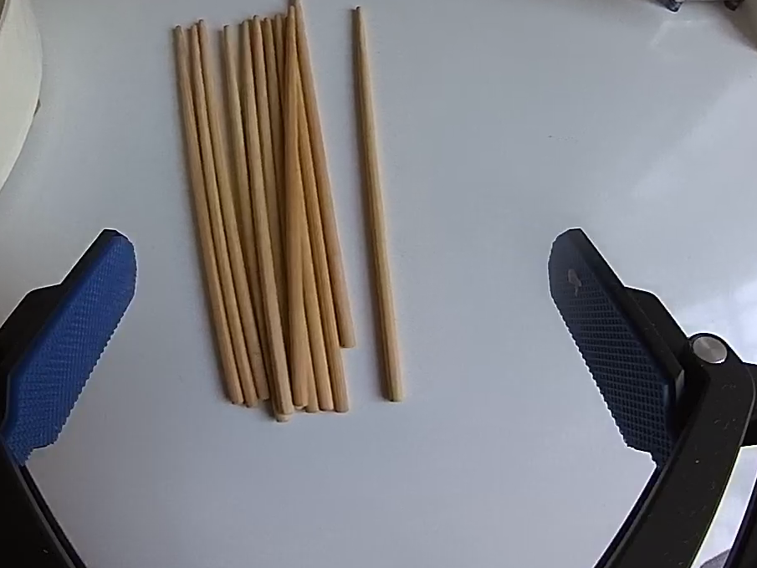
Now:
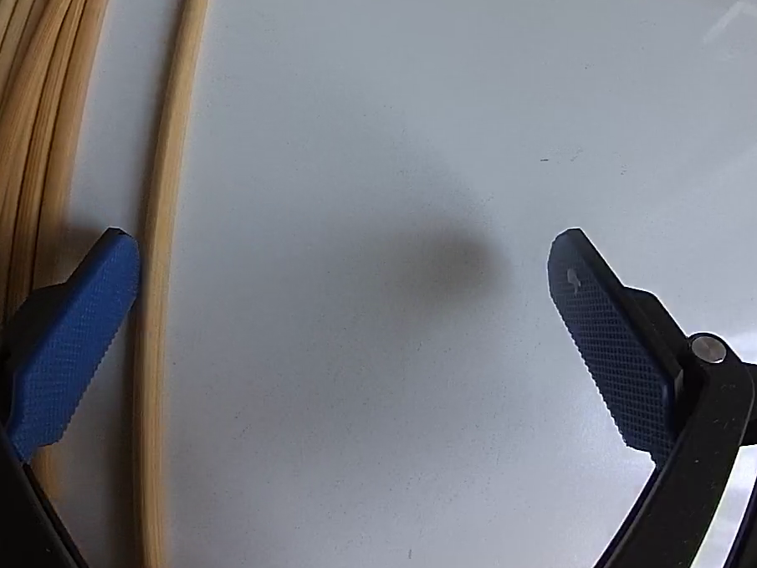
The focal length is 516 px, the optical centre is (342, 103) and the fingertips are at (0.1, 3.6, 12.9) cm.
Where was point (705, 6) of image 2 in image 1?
[639, 32]
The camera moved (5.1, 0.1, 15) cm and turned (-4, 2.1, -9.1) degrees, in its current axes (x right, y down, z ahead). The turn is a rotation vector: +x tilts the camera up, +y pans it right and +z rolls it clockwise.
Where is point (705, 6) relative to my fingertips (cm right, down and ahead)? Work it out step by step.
In image 1: (639, 32)
Lens distortion: too large to triangulate
Depth by eye: about 17.5 cm
Right of the camera: about 15.3 cm
Down from the camera: about -4.1 cm
Offset = (right, down, depth) - fingertips = (15.3, -4.1, 17.5) - (0.1, 3.6, 12.9) = (15.2, -7.7, 4.6) cm
Would closing now pinch that exact spot? no
